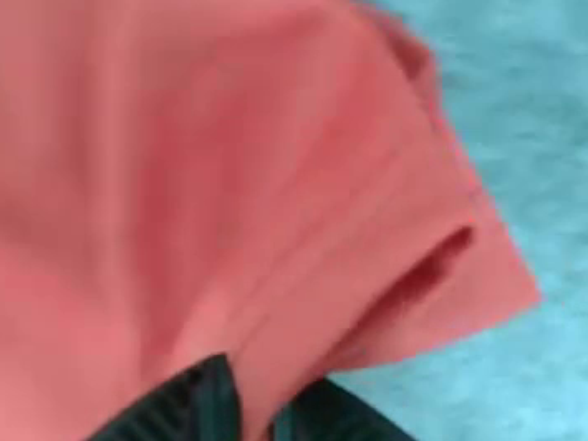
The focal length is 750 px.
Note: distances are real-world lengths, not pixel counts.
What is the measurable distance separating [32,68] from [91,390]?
2.57 inches

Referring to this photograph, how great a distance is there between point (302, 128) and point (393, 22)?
0.026 metres

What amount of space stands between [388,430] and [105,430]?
0.135 feet

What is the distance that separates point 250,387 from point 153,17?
0.067m

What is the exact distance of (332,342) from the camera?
0.411 ft

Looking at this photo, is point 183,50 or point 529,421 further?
point 529,421

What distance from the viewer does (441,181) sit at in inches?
5.16

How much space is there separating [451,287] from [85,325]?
73 millimetres

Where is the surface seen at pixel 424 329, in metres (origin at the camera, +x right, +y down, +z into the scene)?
(0.025, 0.020, 0.140)

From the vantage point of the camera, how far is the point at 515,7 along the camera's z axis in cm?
13.9

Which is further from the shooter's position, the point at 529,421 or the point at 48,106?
the point at 529,421

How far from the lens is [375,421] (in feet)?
0.364

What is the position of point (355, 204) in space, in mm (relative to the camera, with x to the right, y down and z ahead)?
(11, -3, 134)

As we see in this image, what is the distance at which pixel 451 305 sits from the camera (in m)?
0.140

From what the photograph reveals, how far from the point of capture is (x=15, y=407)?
0.512ft

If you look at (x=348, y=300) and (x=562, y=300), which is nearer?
(x=348, y=300)

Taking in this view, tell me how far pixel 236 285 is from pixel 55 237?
0.037m

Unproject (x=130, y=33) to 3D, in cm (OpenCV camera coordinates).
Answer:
(-2.9, -3.3, 13.4)

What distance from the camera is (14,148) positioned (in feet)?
0.465

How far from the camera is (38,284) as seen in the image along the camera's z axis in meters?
0.149

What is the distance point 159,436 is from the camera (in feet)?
0.350
